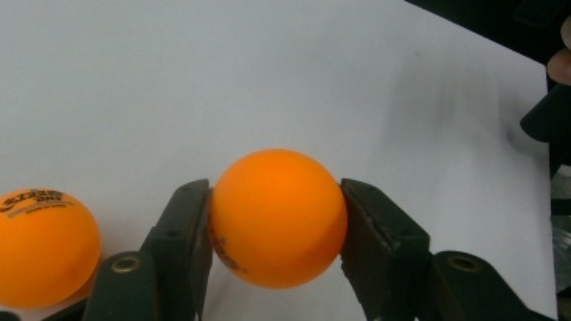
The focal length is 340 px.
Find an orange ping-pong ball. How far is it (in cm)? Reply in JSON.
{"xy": [276, 230], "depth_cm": 7.1}
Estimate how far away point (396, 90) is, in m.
0.246
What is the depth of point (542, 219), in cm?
20.4
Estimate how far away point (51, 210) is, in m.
0.106
